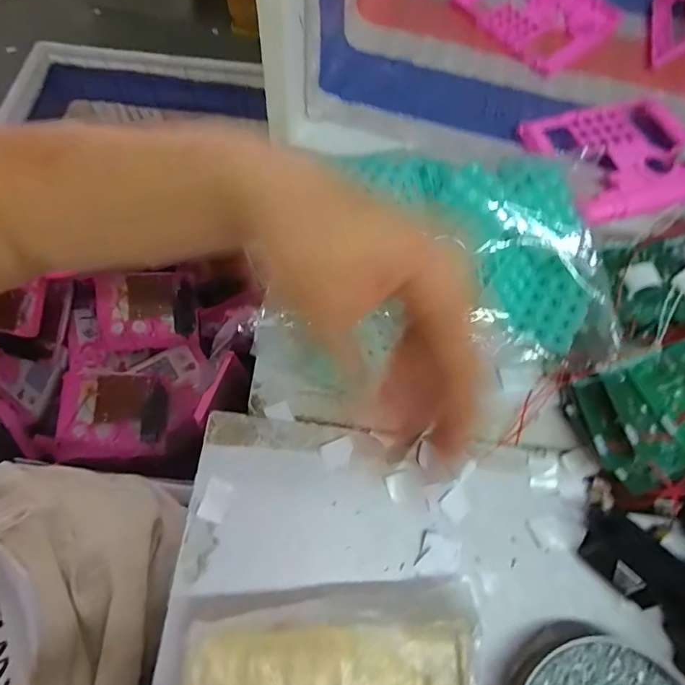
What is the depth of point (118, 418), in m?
0.695
